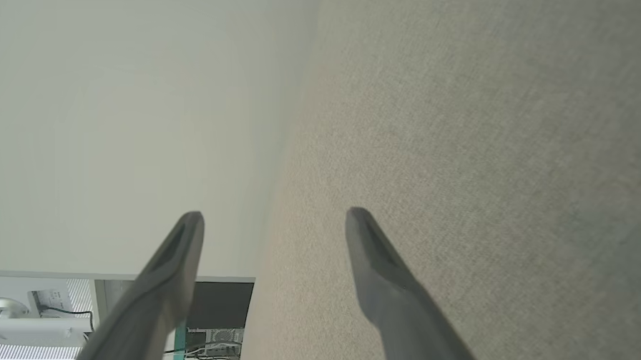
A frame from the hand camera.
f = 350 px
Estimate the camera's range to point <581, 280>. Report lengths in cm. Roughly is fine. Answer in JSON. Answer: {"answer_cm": 12}
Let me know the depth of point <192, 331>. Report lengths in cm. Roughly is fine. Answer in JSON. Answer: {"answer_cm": 136}
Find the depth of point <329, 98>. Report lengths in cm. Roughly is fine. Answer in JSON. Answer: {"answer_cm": 32}
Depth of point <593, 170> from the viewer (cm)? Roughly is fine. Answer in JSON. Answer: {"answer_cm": 12}
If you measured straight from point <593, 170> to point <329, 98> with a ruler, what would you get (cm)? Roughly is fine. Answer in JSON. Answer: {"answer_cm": 22}
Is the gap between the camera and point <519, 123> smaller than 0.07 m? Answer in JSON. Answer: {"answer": false}
